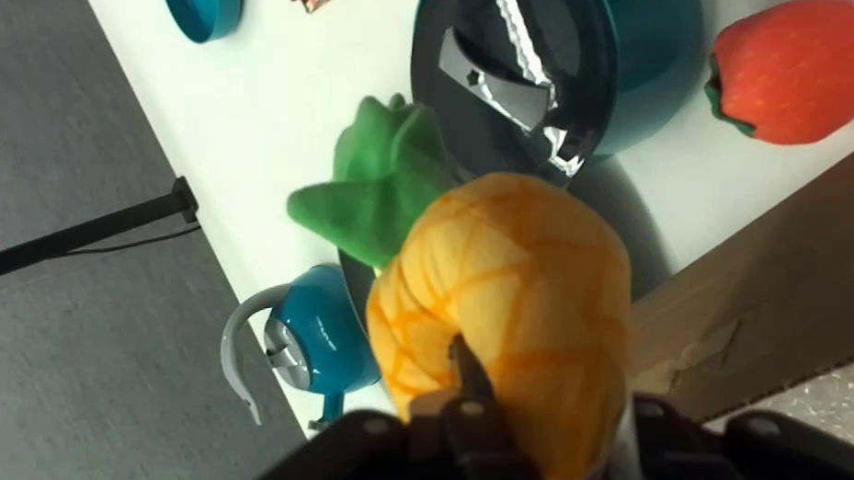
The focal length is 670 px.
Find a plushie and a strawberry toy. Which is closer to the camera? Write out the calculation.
Plushie: pixel (509, 282), depth: about 14.4 cm
Strawberry toy: pixel (801, 72), depth: about 24.2 cm
Compare the depths: 14.4 < 24.2
Closer to the camera: plushie
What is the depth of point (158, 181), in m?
1.296
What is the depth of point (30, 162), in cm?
121.0
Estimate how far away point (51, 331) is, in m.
1.176
